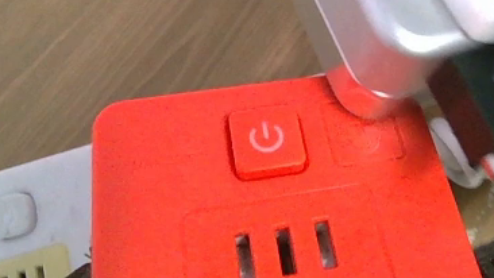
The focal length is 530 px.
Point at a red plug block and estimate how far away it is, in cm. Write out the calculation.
Location: (285, 269)
Endpoints: (95, 251), (471, 251)
Apparent span = 471 - 95 = 376 px
Physical span: about 5.9 cm
Distance = focal length * physical span / apparent span = 530 * 5.9 / 376 = 8.3 cm
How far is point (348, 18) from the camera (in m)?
0.08
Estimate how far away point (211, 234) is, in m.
0.08
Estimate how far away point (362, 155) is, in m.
0.09
